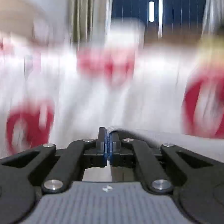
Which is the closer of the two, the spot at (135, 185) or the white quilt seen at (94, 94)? The spot at (135, 185)
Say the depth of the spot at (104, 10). About 181.4 cm
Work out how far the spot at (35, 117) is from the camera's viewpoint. About 54.0 cm
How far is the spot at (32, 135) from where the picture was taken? About 54.4 cm
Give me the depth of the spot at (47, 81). About 54.0 cm
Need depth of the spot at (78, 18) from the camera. About 177.5 cm
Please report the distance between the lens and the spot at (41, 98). About 53.9 cm
